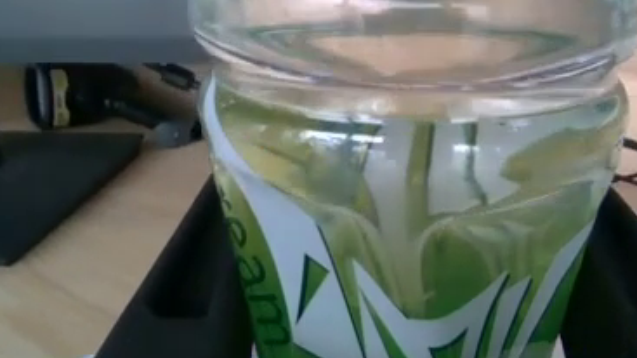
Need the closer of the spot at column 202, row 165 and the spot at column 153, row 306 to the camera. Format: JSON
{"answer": "spot at column 153, row 306"}
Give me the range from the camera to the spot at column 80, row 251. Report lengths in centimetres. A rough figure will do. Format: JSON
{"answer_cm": 35}
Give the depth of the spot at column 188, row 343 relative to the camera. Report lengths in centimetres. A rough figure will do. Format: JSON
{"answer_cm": 8}
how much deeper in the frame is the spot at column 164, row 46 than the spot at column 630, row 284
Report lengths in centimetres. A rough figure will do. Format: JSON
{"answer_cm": 24}
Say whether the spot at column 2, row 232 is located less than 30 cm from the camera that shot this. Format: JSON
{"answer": false}
